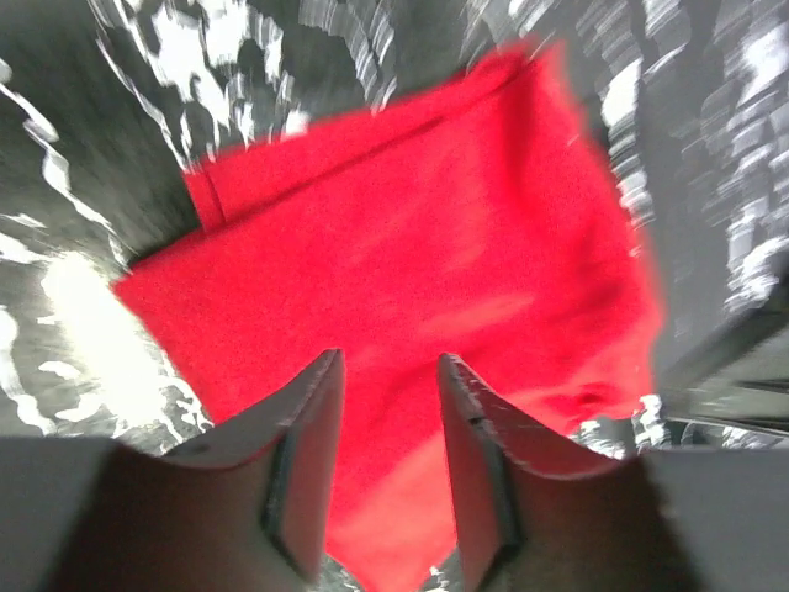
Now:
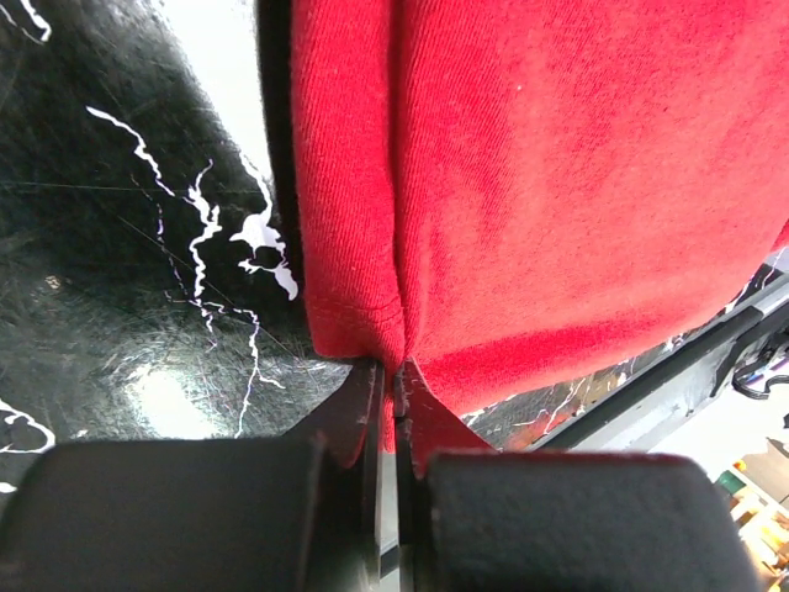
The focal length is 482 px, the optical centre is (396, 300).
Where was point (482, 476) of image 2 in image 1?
on the gripper
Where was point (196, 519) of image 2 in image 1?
on the gripper
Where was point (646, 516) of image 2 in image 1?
on the gripper
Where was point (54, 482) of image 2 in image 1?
on the gripper
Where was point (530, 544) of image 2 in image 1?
on the gripper
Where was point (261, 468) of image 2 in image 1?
on the gripper
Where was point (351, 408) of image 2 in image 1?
on the gripper
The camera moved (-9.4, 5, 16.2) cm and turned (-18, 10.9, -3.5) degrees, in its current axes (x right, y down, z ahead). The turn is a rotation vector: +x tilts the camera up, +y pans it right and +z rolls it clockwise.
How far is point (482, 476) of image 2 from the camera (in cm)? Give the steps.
In image 1: it moves with the camera, so can't triangulate
Depth by eye ≈ 4.1 cm
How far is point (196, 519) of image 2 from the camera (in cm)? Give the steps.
In image 1: it moves with the camera, so can't triangulate
Depth by eye ≈ 3.5 cm
